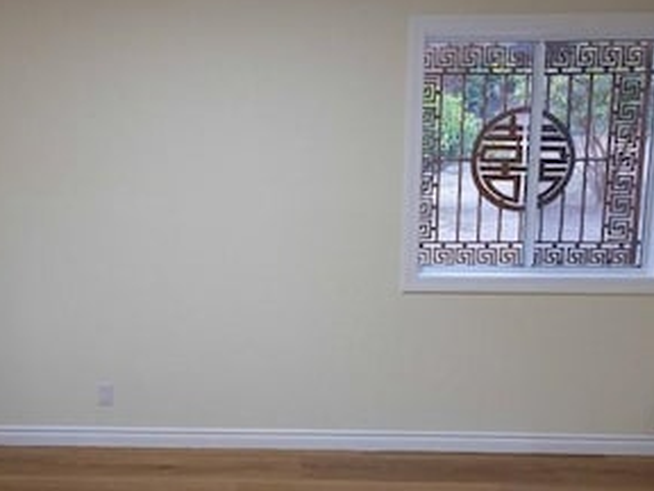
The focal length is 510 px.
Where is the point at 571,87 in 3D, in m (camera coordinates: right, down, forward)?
(1.12, -0.75, 2.50)

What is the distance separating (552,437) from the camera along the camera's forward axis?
8.92 feet

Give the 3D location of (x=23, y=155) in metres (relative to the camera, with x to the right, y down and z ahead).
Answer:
(-1.46, -0.43, 2.29)

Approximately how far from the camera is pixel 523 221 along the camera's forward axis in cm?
261

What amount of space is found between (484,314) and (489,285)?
0.15 metres

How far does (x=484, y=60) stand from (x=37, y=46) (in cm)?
208

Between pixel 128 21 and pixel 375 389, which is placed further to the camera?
pixel 375 389

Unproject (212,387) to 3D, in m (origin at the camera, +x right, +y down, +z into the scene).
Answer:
(-0.60, 0.71, 2.58)

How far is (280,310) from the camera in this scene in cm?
253

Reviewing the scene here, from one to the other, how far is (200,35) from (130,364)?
1638mm

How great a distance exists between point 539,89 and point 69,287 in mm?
2442

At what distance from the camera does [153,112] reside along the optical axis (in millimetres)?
2310

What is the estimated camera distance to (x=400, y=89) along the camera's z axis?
2.38 m

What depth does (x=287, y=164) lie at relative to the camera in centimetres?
240

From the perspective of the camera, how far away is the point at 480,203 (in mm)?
2588

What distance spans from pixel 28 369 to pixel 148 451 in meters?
0.74

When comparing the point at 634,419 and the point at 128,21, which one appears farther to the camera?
the point at 634,419

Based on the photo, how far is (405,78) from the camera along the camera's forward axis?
7.77 ft

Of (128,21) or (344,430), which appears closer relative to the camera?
(128,21)

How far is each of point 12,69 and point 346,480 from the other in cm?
245

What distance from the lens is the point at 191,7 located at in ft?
7.32
